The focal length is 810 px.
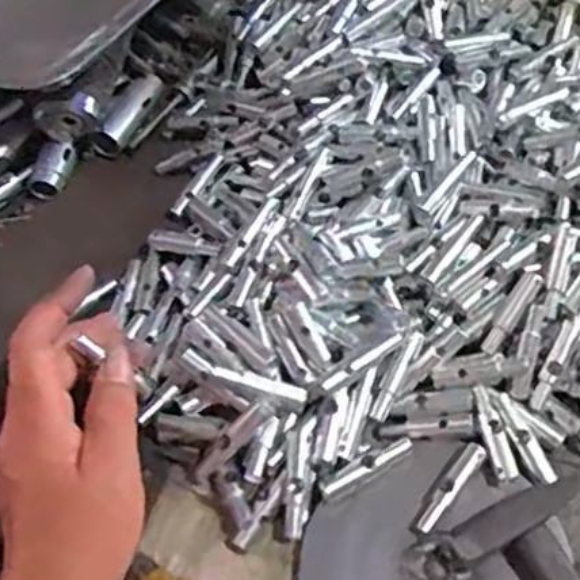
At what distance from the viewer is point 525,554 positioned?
0.385 meters

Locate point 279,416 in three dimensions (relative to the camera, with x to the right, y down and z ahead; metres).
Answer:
(-0.004, 0.064, 0.432)

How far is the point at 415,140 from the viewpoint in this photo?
1.674 feet

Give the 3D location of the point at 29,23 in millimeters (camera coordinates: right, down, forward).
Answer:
(-190, -195, 586)

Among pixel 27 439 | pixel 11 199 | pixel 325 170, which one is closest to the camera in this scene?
pixel 27 439

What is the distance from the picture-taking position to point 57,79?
1.634ft

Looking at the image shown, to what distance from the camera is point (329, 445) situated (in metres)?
0.422

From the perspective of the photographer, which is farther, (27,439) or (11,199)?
(11,199)

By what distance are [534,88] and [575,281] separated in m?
0.157

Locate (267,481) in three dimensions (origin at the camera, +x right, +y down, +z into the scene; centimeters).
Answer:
(-1.0, 9.6, 43.3)

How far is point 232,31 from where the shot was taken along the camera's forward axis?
22.99 inches

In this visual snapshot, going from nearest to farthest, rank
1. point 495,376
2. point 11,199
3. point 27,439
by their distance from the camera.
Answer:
point 27,439
point 495,376
point 11,199

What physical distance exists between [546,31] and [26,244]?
1.259 feet

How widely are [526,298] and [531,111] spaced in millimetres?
132

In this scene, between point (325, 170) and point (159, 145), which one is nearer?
point (325, 170)

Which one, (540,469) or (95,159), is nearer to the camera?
(540,469)

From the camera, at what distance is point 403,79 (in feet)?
1.747

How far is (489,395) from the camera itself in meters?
0.429

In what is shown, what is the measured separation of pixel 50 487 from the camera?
1.296 feet

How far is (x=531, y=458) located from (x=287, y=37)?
1.067 ft

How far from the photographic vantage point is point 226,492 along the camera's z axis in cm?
42.6

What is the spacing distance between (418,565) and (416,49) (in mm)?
321

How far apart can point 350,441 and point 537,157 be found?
20.7cm
